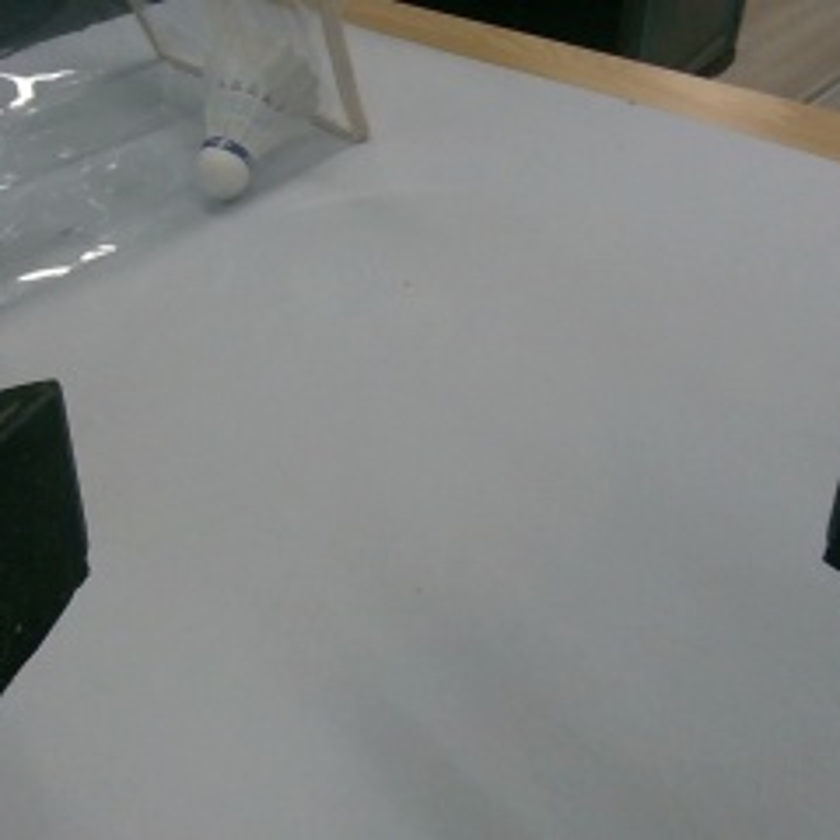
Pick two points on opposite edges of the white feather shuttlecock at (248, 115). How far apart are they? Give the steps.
Physical size ≈ 4.4 cm
Opposite edges: (206, 111), (293, 120)
Size in the image = √((293 - 206)² + (120 - 111)²) = 87 px
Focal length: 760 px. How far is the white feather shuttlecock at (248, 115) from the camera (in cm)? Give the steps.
Distance = focal length · physical size / size in the image = 760 · 4.4 / 87 = 38.4 cm
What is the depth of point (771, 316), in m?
0.289
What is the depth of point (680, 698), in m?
0.190
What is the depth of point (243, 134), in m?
0.370
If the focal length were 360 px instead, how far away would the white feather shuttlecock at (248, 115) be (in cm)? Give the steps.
Distance = focal length · physical size / size in the image = 360 · 4.4 / 87 = 18.2 cm
